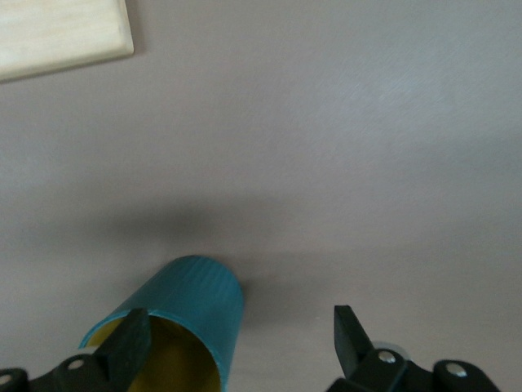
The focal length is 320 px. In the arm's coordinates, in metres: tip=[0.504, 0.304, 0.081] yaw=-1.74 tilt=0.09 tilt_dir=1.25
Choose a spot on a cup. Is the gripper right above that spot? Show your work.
Cup: pixel (200, 304)
Spot straight below the gripper: (256, 266)
Gap right in the image ≈ -0.026 m
Gap up in the image ≈ -0.002 m
Image right, in the arm's axes = (cos(yaw), sin(yaw)) = (cos(-1.74), sin(-1.74)) = (-0.168, -0.986)
Image up, in the arm's axes = (-sin(yaw), cos(yaw)) = (0.986, -0.168)
Move = gap right * image right + gap up * image up = -0.026 * (-0.168, -0.986) + (-0.002) * (0.986, -0.168) = (0.002, 0.026) m
Goal = tip + move = (0.504, 0.304) + (0.002, 0.026) = (0.506, 0.330) m
Length of the move = sqrt(0.002^2 + 0.026^2) = 0.026 m
Lined up (within 0.02 m)? 0.026 >= 0.02, so no
